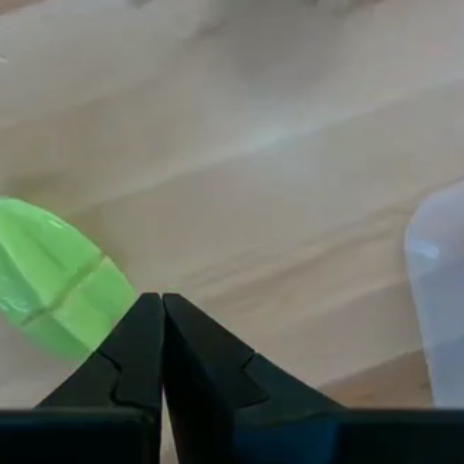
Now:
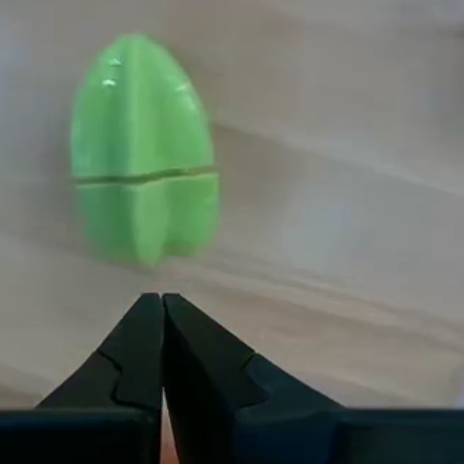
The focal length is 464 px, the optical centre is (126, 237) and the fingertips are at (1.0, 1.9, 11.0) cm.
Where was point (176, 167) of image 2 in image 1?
[74, 273]
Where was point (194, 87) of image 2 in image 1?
[51, 212]
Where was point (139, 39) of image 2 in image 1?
out of view
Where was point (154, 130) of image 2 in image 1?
[40, 256]
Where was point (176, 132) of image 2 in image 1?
[55, 248]
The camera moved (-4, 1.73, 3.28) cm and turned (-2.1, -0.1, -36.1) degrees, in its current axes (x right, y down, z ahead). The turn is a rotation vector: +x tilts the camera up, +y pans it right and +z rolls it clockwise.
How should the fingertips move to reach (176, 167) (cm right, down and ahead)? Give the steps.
In image 1: (74, 273)
Lens distortion: small
Without the rotation = (74, 273) rotated by (2.1, 0.1, 36.1) degrees = (69, 220)
Parallax in x = 69 − 176 = -107 px
Pixels from centre = 69 − 126 = -57 px
Depth = (focal length × move right − pixels from centre × move ahead) ÷ parallax = (464 × (-4) − (-57) × 3.28) ÷ (-107) = (-1856 − (-186.96)) ÷ (-107) = -1669.04 ÷ (-107) = 15.6 cm
Right of the camera = (x − centre x) × depth ÷ focal length = (176 − 126) × 15.6 ÷ 464 = 1.7 cm
Down from the camera = (y − centre y) × depth ÷ focal length = (167 − 237) × 15.6 ÷ 464 = -2.4 cm
Offset = (right, down, depth) − fingertips = (1.7, -2.4, 15.6) − (1.0, 1.9, 11.0) = (0.7, -4.3, 4.6) cm
Would closing now pinch that exact spot? no
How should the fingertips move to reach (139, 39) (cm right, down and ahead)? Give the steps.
In image 1: out of view, so can't triangulate
Depth by eye ≈ 14.8 cm
Right of the camera = (x − centre x) × depth ÷ focal length = (139 − 126) × 14.8 ÷ 464 = 0.4 cm
Down from the camera = (y − centre y) × depth ÷ focal length = (39 − 237) × 14.8 ÷ 464 = -6.3 cm
Offset = (right, down, depth) − fingertips = (0.4, -6.3, 14.8) − (1.0, 1.9, 11.0) = (-0.6, -8.2, 3.8) cm
Would closing now pinch that exact spot? no
